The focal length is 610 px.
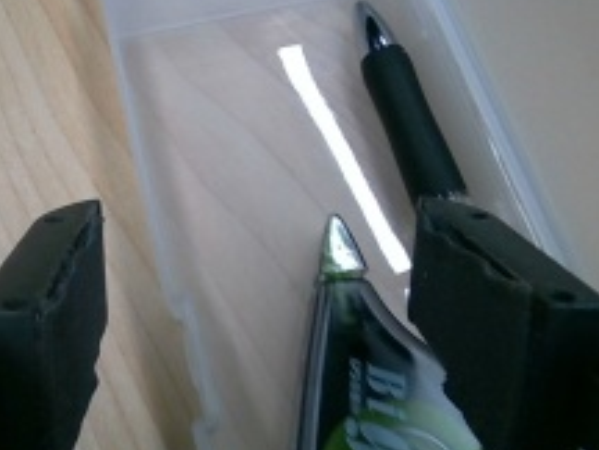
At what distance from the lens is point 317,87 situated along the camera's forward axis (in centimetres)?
15.1

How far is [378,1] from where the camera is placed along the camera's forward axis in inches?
6.22

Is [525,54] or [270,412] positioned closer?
[270,412]

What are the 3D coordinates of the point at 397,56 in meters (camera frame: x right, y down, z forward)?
(0.022, -0.038, 0.140)

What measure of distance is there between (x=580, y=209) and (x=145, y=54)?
11.0cm

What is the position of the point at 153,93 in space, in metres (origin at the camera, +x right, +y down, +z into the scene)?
(-0.036, -0.032, 0.144)

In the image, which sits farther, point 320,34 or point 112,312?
point 320,34

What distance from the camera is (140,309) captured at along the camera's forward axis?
0.415ft

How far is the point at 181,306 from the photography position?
0.128 meters

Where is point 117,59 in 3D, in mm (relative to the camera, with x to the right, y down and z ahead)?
(-46, -42, 145)

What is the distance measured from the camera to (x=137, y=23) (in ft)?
0.490

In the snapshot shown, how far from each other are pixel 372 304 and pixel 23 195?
8.1 cm

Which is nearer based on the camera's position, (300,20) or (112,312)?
(112,312)

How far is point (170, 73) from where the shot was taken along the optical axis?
14.6 cm

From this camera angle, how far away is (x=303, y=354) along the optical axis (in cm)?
12.9

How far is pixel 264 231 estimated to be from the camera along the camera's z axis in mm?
136

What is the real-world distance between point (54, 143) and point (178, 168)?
1.21 inches

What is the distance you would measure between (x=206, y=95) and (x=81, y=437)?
82mm

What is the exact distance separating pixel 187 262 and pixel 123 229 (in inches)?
0.64

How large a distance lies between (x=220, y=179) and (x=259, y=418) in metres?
0.053

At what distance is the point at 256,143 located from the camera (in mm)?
143
